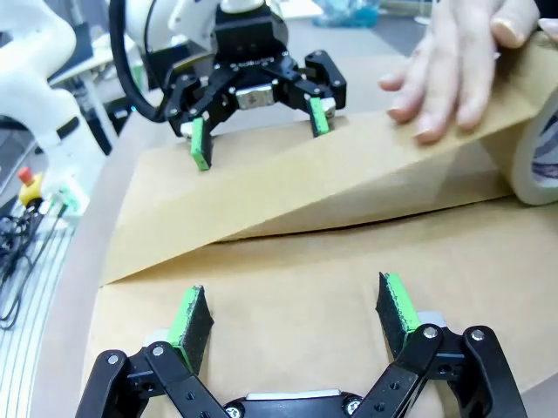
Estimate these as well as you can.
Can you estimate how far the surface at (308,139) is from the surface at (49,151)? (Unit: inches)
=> around 21.2 in
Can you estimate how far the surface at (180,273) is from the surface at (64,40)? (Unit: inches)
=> around 22.2 in
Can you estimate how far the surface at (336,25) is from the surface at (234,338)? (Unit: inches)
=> around 155.0 in
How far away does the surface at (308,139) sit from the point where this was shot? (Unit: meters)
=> around 0.250 m
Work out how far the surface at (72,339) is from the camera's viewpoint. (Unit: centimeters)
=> around 26.3 cm
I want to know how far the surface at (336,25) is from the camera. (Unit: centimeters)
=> around 325.6 cm
